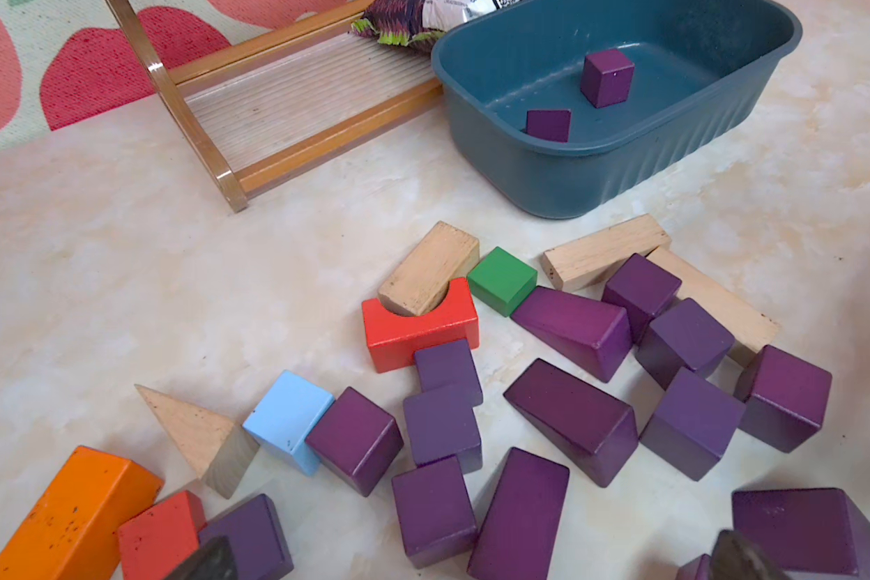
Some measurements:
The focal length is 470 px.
**To push the purple bricks away from the gripper, which side of it should your hand go on, left or right, as seen from the camera?**
Left.

**Would the purple bricks get closer to the centre if the camera's view shifted right?**
Yes.

**Rotate the picture 90 degrees anticlockwise: which edge, top or bottom, is the storage bin located at [602, 169] now closer to?**
Top.

